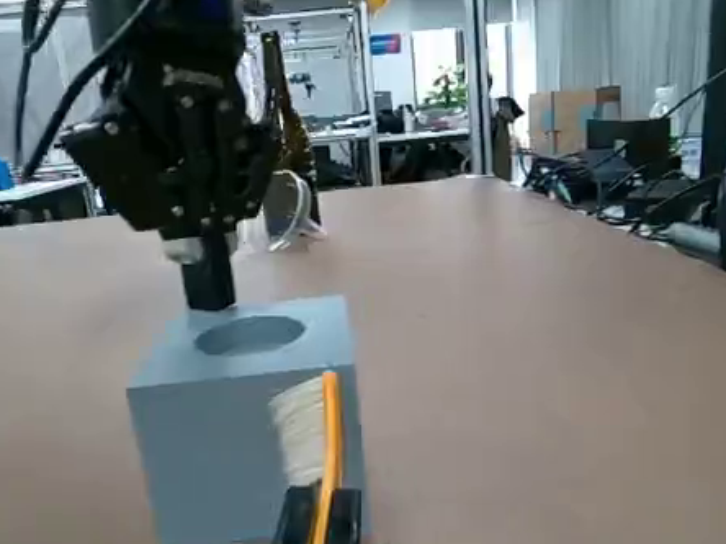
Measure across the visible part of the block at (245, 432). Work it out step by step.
Physical span ≈ 10.5 cm
Edges: (233, 310), (257, 537)
Span in pixels = √((257 - 233)² + (537 - 310)²) = 228 px
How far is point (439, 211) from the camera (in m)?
1.04
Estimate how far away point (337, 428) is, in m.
0.18
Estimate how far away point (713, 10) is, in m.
0.94
